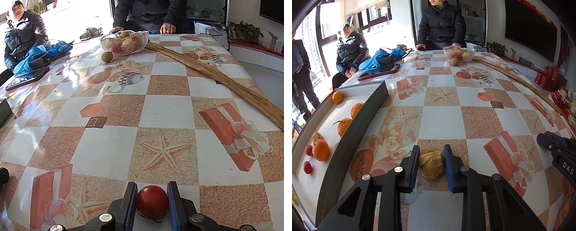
**Question:** Of the long wooden board at (227, 85) and the red tomato at (152, 201), which one is farther from the camera?
A) the red tomato
B) the long wooden board
**Answer:** B

**Question:** For this photo, is the table at (166, 114) or the spot at (167, 26) closer to the camera?
A) the spot at (167, 26)
B) the table at (166, 114)
**Answer:** B

**Question:** how far between the red tomato at (152, 201) and the spot at (184, 170)
A) 3.3 cm
B) 2.3 cm
C) 7.0 cm
D) 4.8 cm
**Answer:** D

**Question:** is the spot at (53, 161) further away than 10 cm from cam
A) No
B) Yes
**Answer:** B

**Question:** Is the spot at (143, 73) nearer to the point the photo was taken from than the spot at (224, 172)?
A) No
B) Yes
**Answer:** A

**Question:** Say the depth of the spot at (22, 109).
A) 50.7 cm
B) 6.4 cm
C) 25.5 cm
D) 12.8 cm
**Answer:** C

**Question:** How far away from the viewer does the spot at (184, 170) sit?
A) 9.3 cm
B) 6.6 cm
C) 13.2 cm
D) 4.6 cm
**Answer:** C

**Question:** I'd like the distance from the camera to the spot at (217, 203).
A) 15.6 cm
B) 10.3 cm
**Answer:** B

